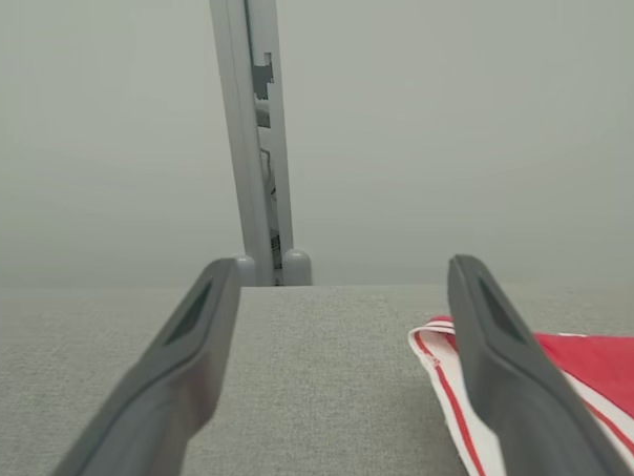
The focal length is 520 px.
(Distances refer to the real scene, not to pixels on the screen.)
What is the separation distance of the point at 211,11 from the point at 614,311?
492 mm

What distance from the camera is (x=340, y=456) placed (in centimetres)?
24.8

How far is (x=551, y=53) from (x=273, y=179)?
0.359 m

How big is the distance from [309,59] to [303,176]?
14.1 cm

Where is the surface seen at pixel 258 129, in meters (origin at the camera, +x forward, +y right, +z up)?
(0.630, -0.071, 0.132)

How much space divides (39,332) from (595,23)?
0.606m

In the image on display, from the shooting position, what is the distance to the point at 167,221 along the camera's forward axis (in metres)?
0.679

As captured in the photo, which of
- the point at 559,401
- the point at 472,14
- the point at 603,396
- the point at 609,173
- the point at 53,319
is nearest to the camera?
the point at 559,401

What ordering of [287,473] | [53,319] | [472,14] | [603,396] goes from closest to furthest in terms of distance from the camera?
[603,396] → [287,473] → [53,319] → [472,14]

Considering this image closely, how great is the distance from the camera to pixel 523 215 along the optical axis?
651mm

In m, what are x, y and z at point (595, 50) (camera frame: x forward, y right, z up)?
(0.557, 0.311, 0.209)

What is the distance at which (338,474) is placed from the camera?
0.238 metres

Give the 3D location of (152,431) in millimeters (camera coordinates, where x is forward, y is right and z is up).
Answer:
(71, -22, -26)

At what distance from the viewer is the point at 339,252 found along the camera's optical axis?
0.695 metres

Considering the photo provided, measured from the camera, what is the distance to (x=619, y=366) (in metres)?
0.225

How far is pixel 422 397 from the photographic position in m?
0.281

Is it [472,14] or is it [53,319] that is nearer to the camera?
[53,319]

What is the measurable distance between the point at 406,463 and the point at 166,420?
0.643 feet

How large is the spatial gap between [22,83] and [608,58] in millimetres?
674

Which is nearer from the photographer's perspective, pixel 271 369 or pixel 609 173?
pixel 271 369

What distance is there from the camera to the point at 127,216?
2.225ft

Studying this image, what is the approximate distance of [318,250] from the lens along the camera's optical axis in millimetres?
696

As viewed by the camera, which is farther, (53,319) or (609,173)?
(609,173)
